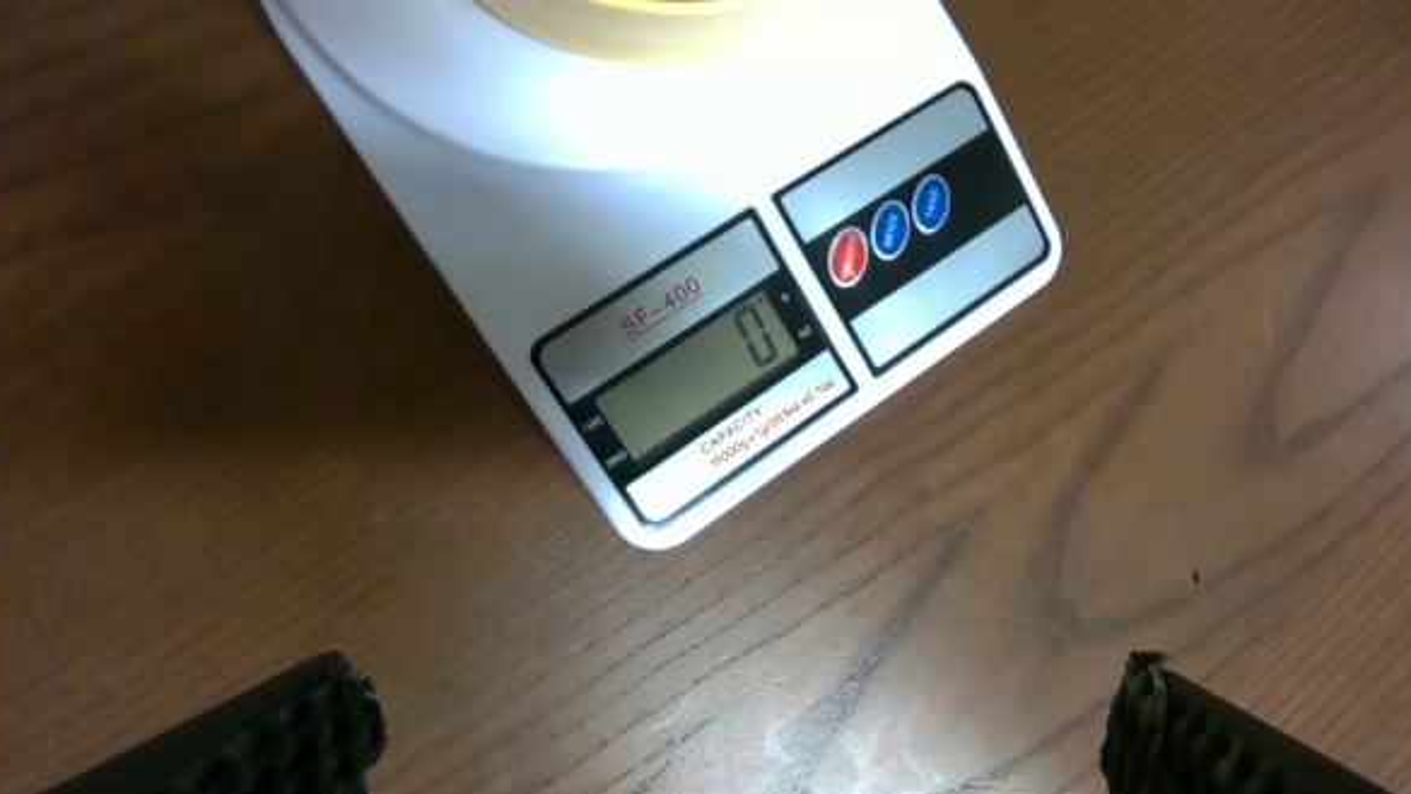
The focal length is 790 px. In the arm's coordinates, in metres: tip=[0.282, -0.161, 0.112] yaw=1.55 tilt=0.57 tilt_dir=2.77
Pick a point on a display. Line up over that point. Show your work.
Display: at (739, 346)
Spot straight below the gripper: (647, 592)
Offset right in the picture: about 0.021 m
Offset up in the picture: about 0.064 m
Picture right, in the arm's axes = (cos(yaw), sin(yaw)) = (cos(1.55), sin(1.55)) = (0.021, 1.000)
Picture up, in the arm's axes = (-sin(yaw), cos(yaw)) = (-1.000, 0.021)
Move = offset right * picture right + offset up * picture up = 0.021 * (0.021, 1.000) + 0.064 * (-1.000, 0.021) = (-0.064, 0.022) m
Goal = tip + move = (0.282, -0.161) + (-0.064, 0.022) = (0.218, -0.139) m
Length of the move = sqrt((-0.064)^2 + 0.022^2) = 0.068 m
Lined up already (within 0.02 m)? 0.068 >= 0.02, so no
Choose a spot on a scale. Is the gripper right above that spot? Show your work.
Scale: at (734, 225)
Spot straight below the gripper: (647, 592)
Offset right in the picture: about 0.017 m
Offset up in the picture: about 0.094 m
Picture right, in the arm's axes = (cos(yaw), sin(yaw)) = (cos(1.55), sin(1.55)) = (0.021, 1.000)
Picture up, in the arm's axes = (-sin(yaw), cos(yaw)) = (-1.000, 0.021)
Move = offset right * picture right + offset up * picture up = 0.017 * (0.021, 1.000) + 0.094 * (-1.000, 0.021) = (-0.094, 0.019) m
Goal = tip + move = (0.282, -0.161) + (-0.094, 0.019) = (0.188, -0.142) m
Length of the move = sqrt((-0.094)^2 + 0.019^2) = 0.096 m
Lined up (within 0.02 m)? 0.096 >= 0.02, so no
